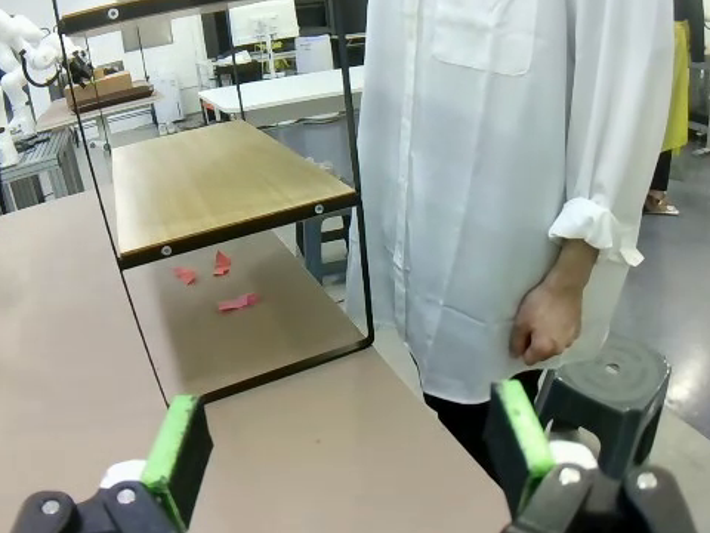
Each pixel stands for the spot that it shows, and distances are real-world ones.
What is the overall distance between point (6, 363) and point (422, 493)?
0.487m

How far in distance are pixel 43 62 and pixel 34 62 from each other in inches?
2.19

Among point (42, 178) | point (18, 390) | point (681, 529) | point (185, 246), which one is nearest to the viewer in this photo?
point (681, 529)

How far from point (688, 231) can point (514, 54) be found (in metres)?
2.427

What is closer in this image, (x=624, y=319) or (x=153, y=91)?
(x=624, y=319)

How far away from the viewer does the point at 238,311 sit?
60.0 cm

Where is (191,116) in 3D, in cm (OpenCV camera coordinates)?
(-174.8, -161.0, 537.0)

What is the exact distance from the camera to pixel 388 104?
625 millimetres

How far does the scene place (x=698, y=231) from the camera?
7.663 ft

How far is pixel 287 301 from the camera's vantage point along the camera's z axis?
2.012ft

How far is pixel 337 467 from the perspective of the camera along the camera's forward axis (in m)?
0.392

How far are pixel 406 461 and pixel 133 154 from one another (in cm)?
51.9

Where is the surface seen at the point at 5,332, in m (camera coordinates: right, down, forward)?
(-0.454, 0.090, 0.586)

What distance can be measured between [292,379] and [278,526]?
0.538ft

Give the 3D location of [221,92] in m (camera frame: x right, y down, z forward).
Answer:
(-0.572, -0.747, 2.154)

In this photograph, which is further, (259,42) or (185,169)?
(259,42)

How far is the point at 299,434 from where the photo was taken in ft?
1.398

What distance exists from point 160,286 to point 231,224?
30.7cm

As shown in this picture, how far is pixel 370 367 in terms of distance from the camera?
498 mm

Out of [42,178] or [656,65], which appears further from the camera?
[42,178]

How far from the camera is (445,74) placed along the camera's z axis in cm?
54.4

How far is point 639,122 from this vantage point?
435 millimetres

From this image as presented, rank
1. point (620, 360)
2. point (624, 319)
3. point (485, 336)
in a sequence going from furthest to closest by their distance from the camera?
1. point (624, 319)
2. point (620, 360)
3. point (485, 336)
